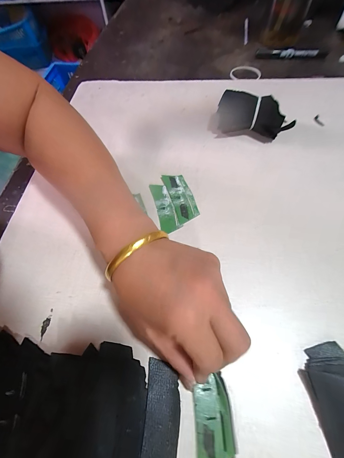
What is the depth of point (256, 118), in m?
0.30
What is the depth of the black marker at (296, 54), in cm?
43.7
